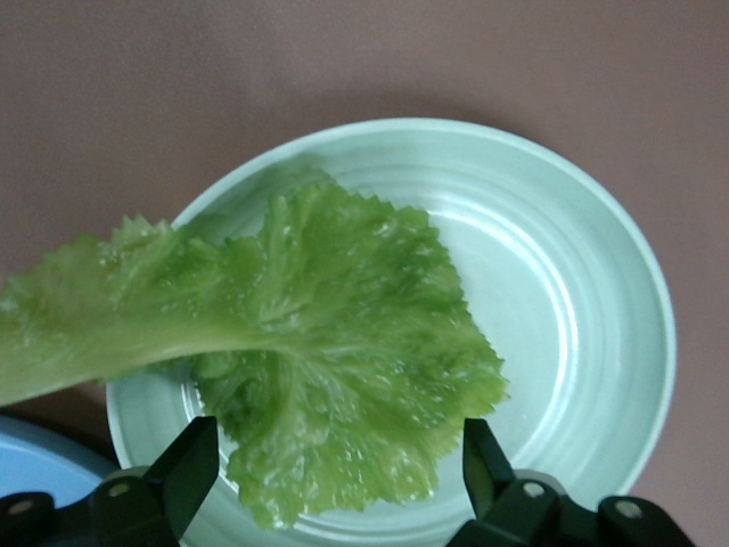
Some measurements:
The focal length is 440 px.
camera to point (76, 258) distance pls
About 118mm.
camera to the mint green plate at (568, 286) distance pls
About 164mm.
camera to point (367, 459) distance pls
About 161mm.
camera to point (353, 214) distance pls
About 145mm.
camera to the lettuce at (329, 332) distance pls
About 148mm.
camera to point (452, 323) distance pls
About 158mm.
